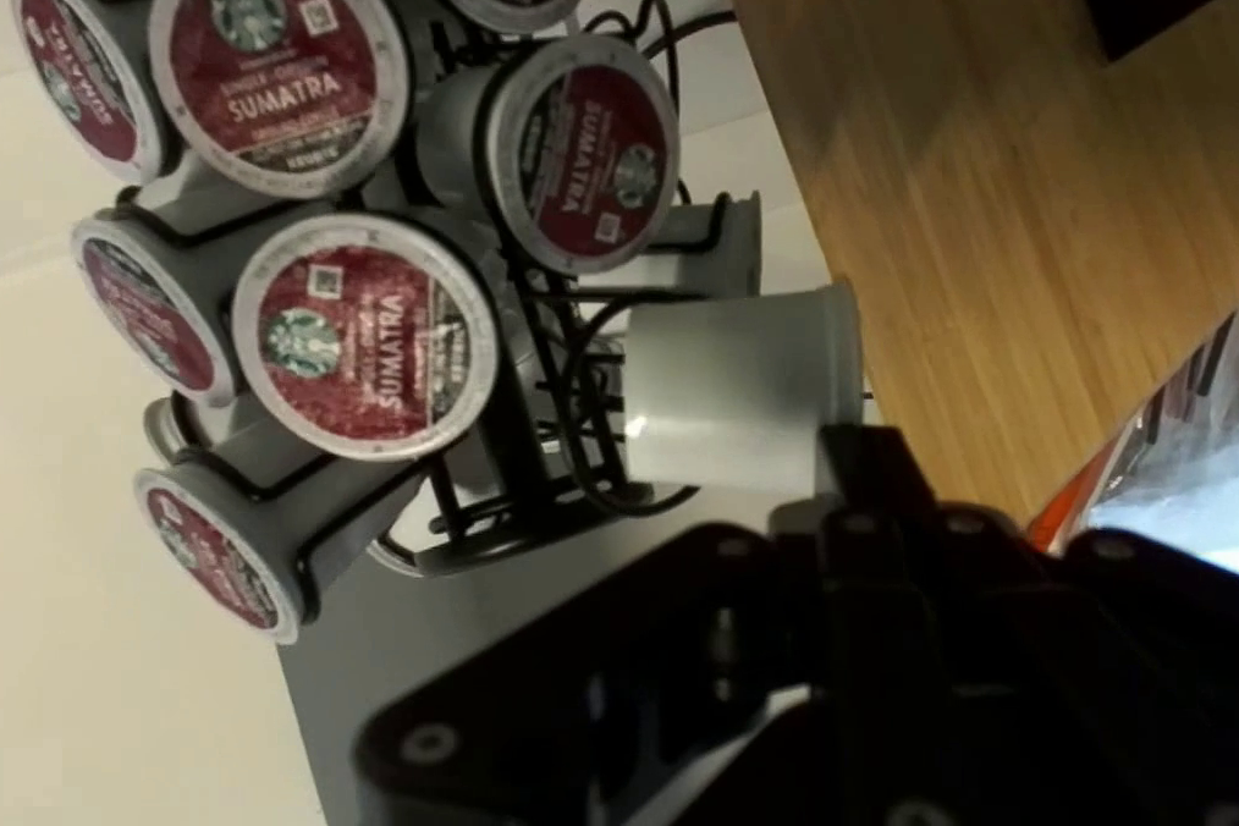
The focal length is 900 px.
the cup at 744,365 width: 4.8cm
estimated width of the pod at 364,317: 5.4cm
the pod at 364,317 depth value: 17.5cm
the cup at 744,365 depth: 17.7cm
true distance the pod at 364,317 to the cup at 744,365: 7.5cm
